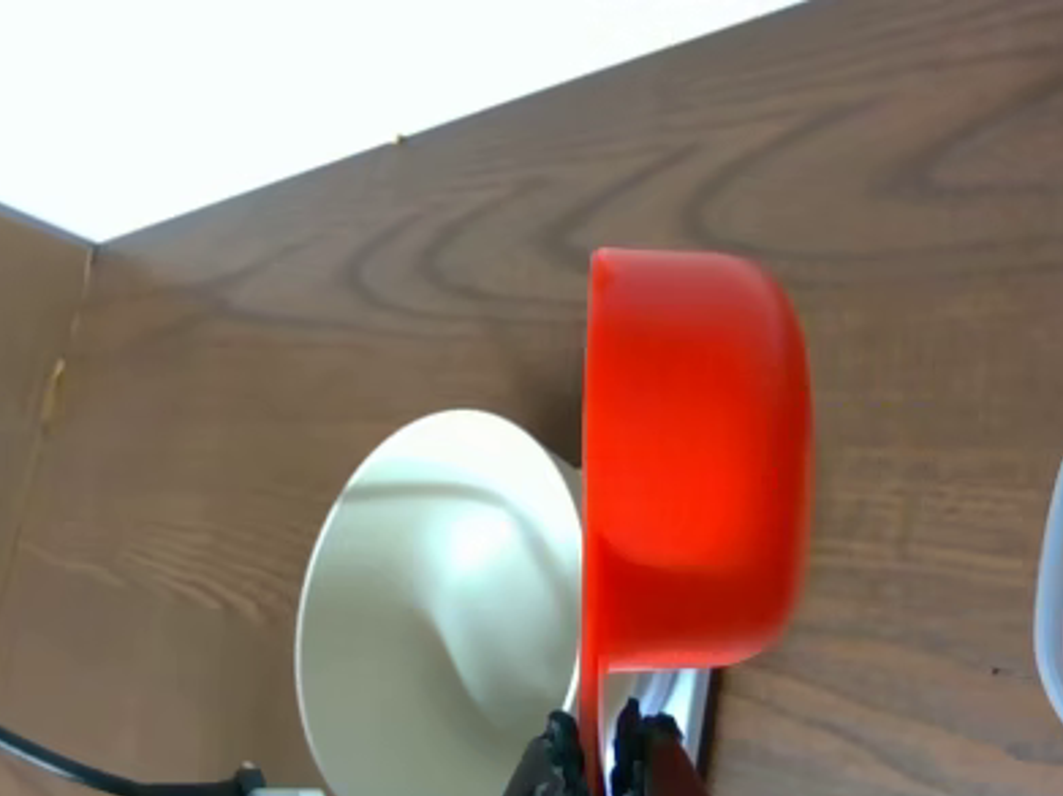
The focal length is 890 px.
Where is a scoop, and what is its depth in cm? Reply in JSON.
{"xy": [700, 376], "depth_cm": 9.4}
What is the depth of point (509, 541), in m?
0.41
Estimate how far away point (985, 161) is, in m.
0.35
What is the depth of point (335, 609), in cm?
40.2
